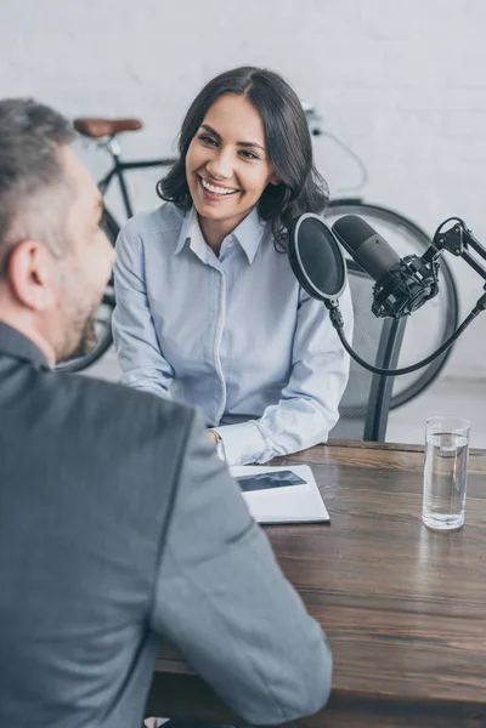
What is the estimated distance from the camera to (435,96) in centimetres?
324

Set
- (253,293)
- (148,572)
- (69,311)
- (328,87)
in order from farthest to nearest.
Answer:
(328,87) → (253,293) → (69,311) → (148,572)

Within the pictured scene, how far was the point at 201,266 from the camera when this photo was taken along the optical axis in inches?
70.2

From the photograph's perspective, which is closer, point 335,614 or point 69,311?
point 69,311

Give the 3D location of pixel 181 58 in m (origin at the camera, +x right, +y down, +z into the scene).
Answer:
(-0.21, -1.06, 3.34)

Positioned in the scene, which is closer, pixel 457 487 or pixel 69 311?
pixel 69 311

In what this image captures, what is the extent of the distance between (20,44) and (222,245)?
2040 millimetres

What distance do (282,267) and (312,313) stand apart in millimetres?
115

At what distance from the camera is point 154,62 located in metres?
3.36

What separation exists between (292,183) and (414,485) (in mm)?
694

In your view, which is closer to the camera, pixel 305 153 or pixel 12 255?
pixel 12 255

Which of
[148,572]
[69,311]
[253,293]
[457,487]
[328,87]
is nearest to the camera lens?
[148,572]

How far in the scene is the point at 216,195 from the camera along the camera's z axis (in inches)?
68.8

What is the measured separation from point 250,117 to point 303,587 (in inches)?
38.2

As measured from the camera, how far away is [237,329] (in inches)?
69.1

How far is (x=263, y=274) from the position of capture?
1.75 meters

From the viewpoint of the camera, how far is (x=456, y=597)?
3.44ft

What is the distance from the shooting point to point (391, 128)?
3.29 m

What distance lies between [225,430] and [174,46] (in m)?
2.20

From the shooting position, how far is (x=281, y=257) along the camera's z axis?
175 cm

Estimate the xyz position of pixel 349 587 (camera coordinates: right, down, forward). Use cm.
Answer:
(12, 25, 106)

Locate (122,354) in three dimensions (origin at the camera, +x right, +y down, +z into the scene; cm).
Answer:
(-22, -2, 179)

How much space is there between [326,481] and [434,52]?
227 centimetres
